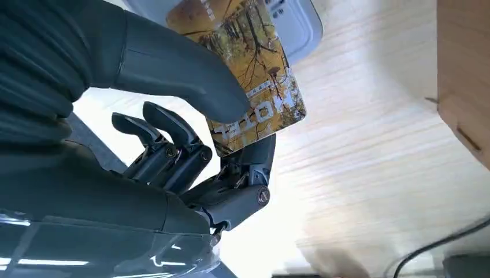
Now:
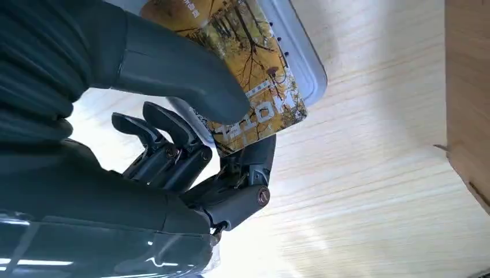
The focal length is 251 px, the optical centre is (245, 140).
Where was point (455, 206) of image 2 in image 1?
[447, 160]
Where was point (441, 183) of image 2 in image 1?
[433, 137]
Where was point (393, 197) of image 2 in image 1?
[388, 153]
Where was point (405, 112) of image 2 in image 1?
[399, 64]
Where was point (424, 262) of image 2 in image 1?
[417, 218]
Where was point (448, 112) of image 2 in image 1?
[439, 62]
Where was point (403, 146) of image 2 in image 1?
[397, 99]
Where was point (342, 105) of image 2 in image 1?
[338, 59]
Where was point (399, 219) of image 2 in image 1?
[394, 176]
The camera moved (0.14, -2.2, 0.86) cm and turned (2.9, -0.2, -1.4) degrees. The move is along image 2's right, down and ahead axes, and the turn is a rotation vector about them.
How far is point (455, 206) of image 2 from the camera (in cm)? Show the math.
In image 1: (447, 160)
Lens distortion: small
Without the rotation = (447, 160) rotated by (-2.9, 0.2, 1.4) degrees = (449, 178)
Shift in y = 178 - 206 = -28 px
Pixels from centre = 178 - 140 = 38 px
Depth = (focal length · move down - pixels from centre · move ahead) / shift = (251 · (-2.2) - 38 · 0.86) / (-28) = (-552.2 - 32.68) / (-28) = -584.88 / (-28) = 20.9 cm
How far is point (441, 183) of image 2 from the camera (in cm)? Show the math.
In image 1: (433, 137)
Lens distortion: small
Without the rotation = (433, 137) rotated by (-2.9, 0.2, 1.4) degrees = (434, 154)
Shift in y = 154 - 183 = -29 px
Pixels from centre = 154 - 140 = 14 px
Depth = (focal length · move down - pixels from centre · move ahead) / shift = (251 · (-2.2) - 14 · 0.86) / (-29) = (-552.2 - 12.04) / (-29) = -564.24 / (-29) = 19.5 cm
